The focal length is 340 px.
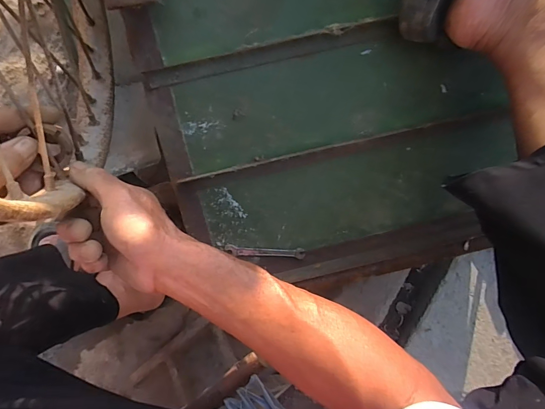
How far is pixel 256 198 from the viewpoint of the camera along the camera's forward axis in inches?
16.89

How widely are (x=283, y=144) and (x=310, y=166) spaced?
0.140ft

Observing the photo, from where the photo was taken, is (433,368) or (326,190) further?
(433,368)

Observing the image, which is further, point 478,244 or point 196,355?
point 196,355

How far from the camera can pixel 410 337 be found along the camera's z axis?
0.823m

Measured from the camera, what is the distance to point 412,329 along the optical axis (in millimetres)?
821

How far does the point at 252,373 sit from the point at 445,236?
32.1cm

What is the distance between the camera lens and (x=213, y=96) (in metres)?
0.387

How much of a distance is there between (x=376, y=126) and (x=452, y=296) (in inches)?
23.68

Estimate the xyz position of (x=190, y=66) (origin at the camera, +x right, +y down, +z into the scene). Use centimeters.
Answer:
(-8.9, -15.0, 37.2)

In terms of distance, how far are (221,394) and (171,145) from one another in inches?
12.93

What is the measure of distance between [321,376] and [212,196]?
0.768 ft

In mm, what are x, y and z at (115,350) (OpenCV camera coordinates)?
(-330, 307, 717)

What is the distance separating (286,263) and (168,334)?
0.408 metres

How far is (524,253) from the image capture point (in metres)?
0.321

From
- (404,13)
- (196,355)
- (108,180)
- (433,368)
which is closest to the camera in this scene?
(108,180)

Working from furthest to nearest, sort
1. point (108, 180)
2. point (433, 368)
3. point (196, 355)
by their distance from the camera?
point (433, 368) > point (196, 355) > point (108, 180)

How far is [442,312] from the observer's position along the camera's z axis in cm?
82.9

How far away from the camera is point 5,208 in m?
0.180

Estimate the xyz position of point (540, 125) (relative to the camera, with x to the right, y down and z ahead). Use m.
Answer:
(0.229, -0.068, 0.293)

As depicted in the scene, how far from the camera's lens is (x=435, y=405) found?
0.262 metres

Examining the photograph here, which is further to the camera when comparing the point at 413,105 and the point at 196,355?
the point at 196,355

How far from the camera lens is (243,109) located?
0.397 m
